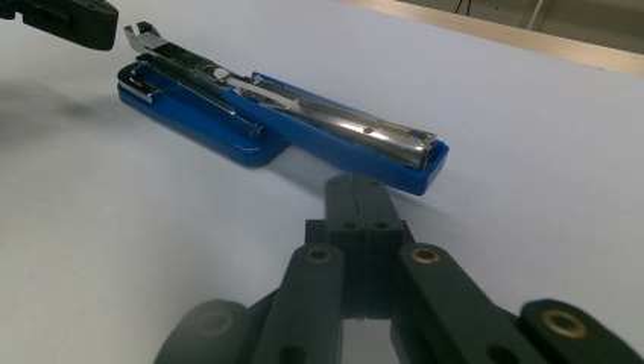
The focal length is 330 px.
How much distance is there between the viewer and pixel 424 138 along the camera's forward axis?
0.422ft

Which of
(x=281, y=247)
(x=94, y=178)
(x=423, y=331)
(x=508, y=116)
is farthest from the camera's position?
(x=508, y=116)

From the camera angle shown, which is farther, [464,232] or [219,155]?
[219,155]

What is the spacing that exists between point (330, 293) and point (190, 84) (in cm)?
17.4

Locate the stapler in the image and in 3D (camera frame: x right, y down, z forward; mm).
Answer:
(281, 126), at (-19, -26, 159)

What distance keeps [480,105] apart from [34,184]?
0.26 metres

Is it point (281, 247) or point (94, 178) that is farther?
point (94, 178)

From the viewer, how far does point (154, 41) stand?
207 millimetres

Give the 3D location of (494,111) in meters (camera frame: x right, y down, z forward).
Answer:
(0.110, -0.044, 0.209)

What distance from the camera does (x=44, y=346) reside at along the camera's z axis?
0.12 metres

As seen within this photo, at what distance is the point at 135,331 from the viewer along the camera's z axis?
0.12m

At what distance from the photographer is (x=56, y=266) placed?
13.8 cm

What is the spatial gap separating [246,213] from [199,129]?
63mm

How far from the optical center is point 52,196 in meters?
0.16

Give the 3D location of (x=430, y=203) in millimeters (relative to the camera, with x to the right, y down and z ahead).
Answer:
(52, 11, 158)

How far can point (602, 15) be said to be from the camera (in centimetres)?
106.0

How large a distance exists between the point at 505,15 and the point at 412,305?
144.8cm

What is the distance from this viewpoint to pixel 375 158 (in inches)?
5.22
